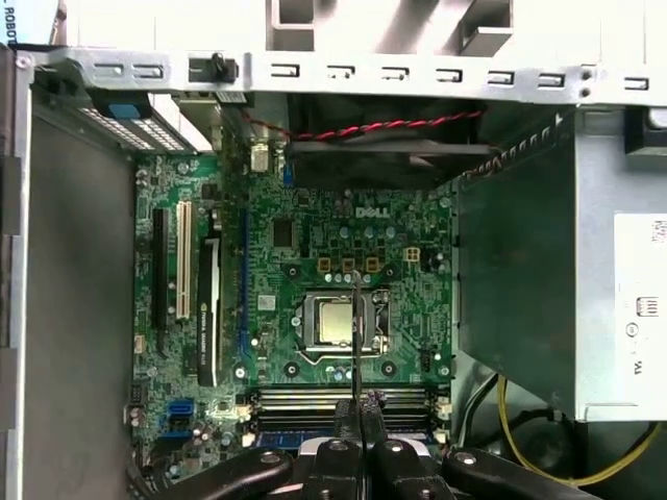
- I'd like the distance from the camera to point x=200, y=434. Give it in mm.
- Roughly 308 millimeters
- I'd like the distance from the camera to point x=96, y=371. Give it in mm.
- Roughly 264 millimeters
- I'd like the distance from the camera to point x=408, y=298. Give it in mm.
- Roughly 323 millimeters
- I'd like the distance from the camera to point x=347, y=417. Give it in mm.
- Roughly 144 millimeters
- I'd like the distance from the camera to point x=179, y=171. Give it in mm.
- Roughly 315 millimeters
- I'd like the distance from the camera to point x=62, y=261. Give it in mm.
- Roughly 229 millimeters
